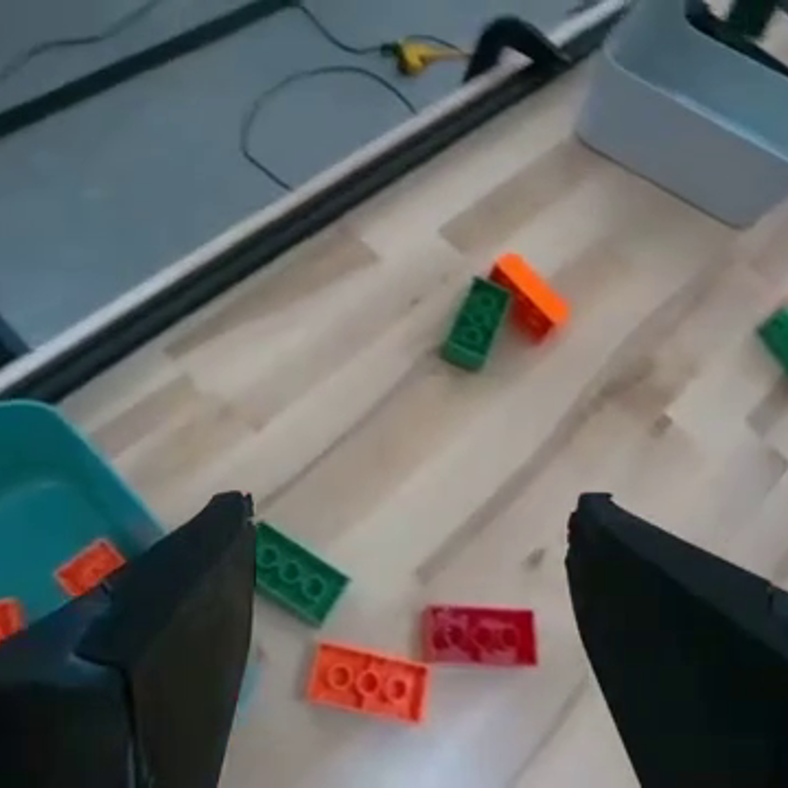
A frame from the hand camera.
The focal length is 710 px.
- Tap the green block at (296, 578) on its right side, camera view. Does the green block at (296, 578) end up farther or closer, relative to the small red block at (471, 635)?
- Farther.
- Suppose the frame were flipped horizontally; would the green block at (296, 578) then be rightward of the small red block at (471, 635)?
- Yes.
